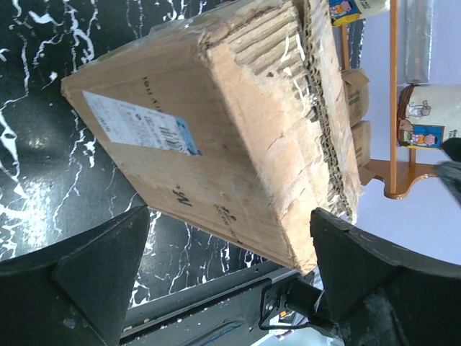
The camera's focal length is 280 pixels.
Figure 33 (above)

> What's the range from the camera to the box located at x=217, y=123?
13.8 cm.
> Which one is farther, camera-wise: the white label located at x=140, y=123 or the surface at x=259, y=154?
The white label located at x=140, y=123.
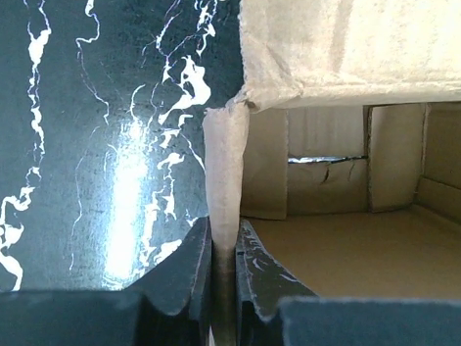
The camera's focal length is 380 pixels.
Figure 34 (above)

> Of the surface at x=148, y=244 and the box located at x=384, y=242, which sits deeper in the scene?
The surface at x=148, y=244.
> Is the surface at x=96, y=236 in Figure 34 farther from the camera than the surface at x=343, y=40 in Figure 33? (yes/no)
No.
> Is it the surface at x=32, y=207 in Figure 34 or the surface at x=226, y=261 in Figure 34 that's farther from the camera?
The surface at x=32, y=207 in Figure 34.
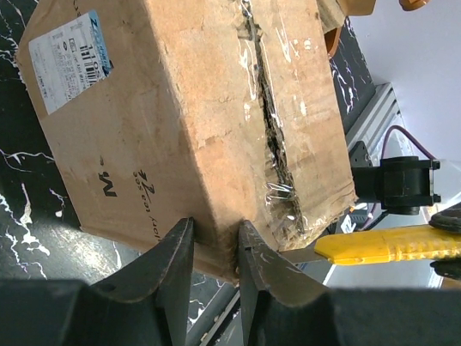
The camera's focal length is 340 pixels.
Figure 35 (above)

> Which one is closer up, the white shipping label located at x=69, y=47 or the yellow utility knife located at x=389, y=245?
The yellow utility knife.
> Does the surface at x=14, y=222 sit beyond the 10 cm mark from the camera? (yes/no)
Yes.
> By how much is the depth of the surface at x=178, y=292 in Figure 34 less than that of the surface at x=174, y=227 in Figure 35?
5.1 cm.
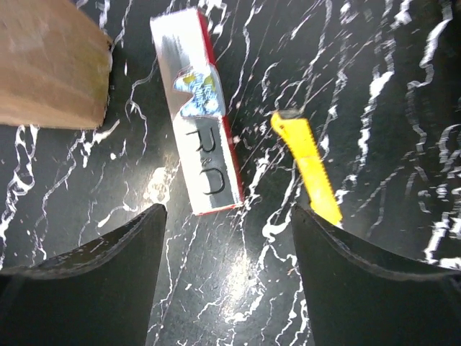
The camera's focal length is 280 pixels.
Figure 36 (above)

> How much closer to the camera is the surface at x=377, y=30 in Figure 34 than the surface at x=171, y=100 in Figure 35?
2.4 cm.
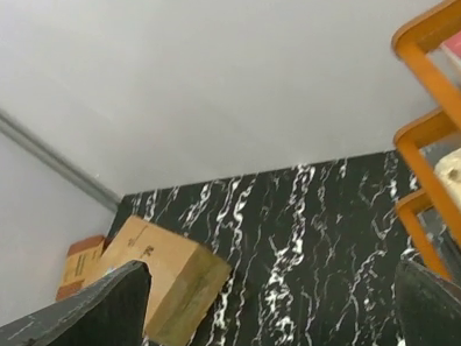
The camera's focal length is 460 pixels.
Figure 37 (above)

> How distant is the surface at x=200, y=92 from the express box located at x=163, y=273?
31.0 cm.
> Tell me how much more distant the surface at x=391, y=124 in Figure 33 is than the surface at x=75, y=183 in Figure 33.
21.2 cm.
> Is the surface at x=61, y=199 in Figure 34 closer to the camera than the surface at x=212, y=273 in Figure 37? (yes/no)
Yes.
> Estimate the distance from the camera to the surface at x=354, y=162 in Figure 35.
62.5 cm.
